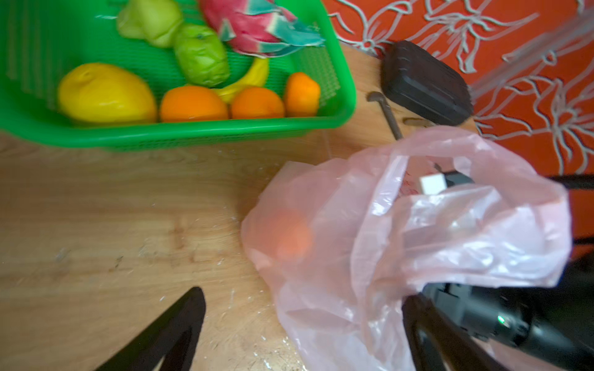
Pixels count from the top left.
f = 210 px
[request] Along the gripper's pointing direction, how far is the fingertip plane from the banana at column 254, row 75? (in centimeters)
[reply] 29
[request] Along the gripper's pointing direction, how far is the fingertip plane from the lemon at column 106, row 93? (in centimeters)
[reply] 15
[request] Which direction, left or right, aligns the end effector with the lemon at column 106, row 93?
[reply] left
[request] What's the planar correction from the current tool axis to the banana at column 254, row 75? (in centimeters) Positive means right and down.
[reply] [-7, -8]
